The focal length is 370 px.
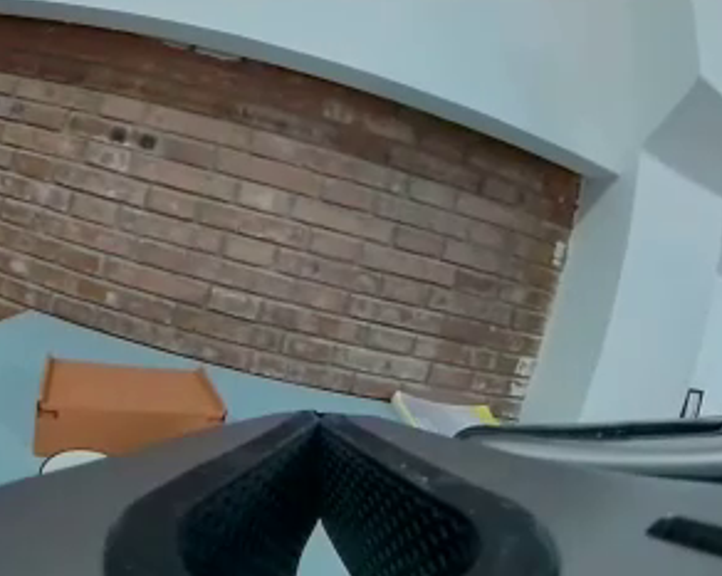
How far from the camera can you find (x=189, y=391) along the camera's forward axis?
49.7 cm

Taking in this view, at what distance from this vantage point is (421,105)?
2.355 ft

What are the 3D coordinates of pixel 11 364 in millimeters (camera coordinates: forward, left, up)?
(455, 561, -146)

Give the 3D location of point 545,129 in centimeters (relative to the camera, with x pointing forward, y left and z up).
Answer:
(72.5, -40.1, 32.5)

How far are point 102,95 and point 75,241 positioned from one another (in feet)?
1.09

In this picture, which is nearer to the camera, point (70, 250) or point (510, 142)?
point (70, 250)

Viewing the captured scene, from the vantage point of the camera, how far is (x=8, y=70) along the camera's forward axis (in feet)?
1.79

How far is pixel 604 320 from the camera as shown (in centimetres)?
78.7

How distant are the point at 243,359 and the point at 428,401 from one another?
446mm

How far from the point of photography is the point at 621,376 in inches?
31.61

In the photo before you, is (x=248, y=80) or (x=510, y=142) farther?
(x=510, y=142)

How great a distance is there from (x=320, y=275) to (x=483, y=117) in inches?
18.74

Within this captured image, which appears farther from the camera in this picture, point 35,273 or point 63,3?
point 35,273

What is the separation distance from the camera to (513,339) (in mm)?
943

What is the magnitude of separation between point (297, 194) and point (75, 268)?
0.52m

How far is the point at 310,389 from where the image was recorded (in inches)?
32.53

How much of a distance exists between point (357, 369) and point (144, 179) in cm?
63.2

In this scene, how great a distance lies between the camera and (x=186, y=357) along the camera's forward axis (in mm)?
762

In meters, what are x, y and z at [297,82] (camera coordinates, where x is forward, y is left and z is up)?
(0.720, 0.128, 0.443)

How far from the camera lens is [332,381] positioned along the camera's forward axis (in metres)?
0.85

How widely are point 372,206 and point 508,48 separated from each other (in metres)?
0.45
